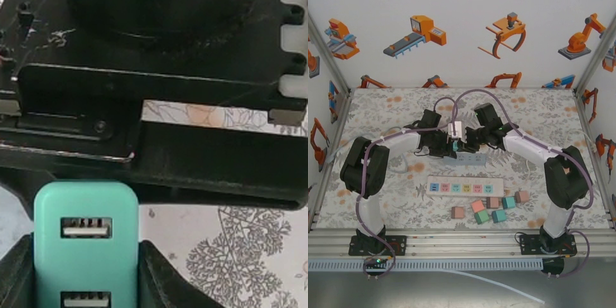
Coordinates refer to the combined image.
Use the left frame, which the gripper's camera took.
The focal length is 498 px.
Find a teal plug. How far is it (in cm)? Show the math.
Location: (86, 265)
Endpoints: (34, 263), (136, 263)
Size in the image = 136 − 34 = 102 px
True size ≈ 2.5 cm
Depth = focal length × true size ÷ size in the image = 498 × 2.5 ÷ 102 = 12.2 cm
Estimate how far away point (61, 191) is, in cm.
12.0
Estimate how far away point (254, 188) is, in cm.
13.9
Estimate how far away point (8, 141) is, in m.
0.145
